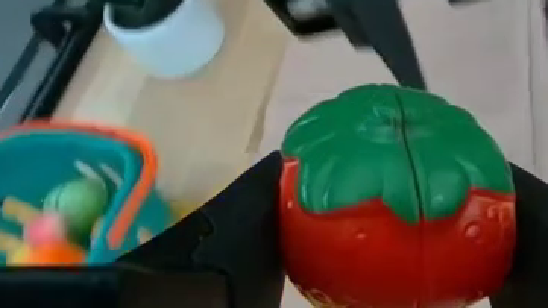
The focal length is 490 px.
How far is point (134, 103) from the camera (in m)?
0.51
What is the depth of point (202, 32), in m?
0.49
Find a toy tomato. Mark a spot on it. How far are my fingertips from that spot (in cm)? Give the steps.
Where the fingertips would meet: at (384, 177), depth: about 11.0 cm
Toy tomato: at (399, 201), depth: about 7.5 cm
Forward = object depth - fingertip depth = 7.5 - 11.0 = -3.5 cm
Right of the fingertips: about -0.1 cm
Down from the fingertips: about -0.2 cm
Total distance = sqrt(forward^2 + right^2 + down^2) = sqrt((-3.5)^2 + (-0.1)^2 + (-0.2)^2) = 3.5 cm
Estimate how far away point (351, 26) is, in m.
0.23
